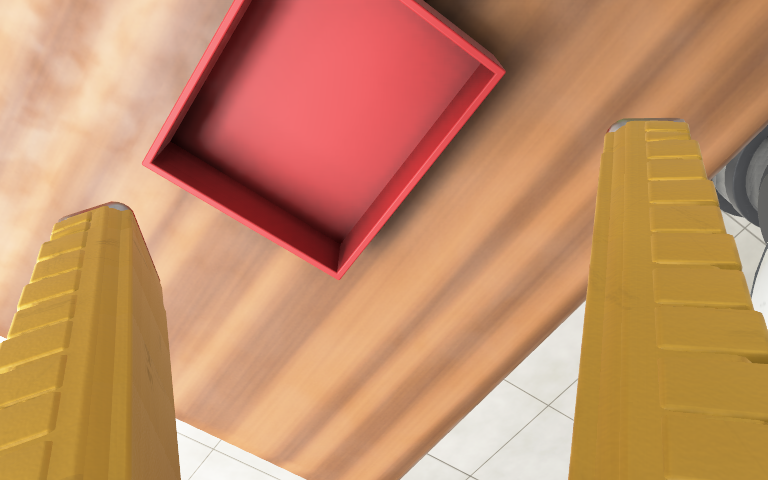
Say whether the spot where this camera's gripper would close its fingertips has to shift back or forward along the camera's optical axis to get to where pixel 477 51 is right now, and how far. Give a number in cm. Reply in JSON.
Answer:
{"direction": "forward", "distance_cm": 11.6}

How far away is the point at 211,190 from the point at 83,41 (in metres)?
0.098

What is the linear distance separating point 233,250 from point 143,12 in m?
0.139

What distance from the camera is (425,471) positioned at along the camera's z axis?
5.365 feet

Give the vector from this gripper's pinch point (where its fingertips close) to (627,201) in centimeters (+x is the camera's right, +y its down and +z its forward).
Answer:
(4.9, 0.1, -5.2)

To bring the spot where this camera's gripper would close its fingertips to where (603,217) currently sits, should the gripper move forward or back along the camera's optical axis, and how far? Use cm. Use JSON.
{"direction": "back", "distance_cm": 5.2}

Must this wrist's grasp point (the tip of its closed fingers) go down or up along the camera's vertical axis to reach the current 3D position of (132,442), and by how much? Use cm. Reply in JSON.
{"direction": "down", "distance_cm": 3.6}

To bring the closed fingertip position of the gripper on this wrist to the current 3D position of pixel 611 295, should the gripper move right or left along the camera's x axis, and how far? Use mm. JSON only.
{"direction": "right", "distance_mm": 38}

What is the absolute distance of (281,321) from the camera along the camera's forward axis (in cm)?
40.0

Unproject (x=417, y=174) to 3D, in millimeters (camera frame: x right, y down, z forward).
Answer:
(17, -33, 313)

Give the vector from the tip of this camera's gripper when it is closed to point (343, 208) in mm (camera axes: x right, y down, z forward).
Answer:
(-20, -10, 189)

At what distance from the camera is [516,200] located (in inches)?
14.22

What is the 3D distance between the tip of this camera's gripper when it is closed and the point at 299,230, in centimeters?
18.7

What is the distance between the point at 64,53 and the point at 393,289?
0.730 ft

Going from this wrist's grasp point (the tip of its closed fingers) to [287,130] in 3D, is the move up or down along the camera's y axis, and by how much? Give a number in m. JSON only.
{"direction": "up", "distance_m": 0.050}

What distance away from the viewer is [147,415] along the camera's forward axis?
0.100 metres

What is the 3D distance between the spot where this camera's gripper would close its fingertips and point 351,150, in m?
0.177

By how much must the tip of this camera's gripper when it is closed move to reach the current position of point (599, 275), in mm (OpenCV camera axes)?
(38, 14, -68)

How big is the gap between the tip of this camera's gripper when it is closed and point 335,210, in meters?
0.191

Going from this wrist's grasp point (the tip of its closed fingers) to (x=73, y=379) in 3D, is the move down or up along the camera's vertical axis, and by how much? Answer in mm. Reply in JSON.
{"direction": "down", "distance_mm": 30}
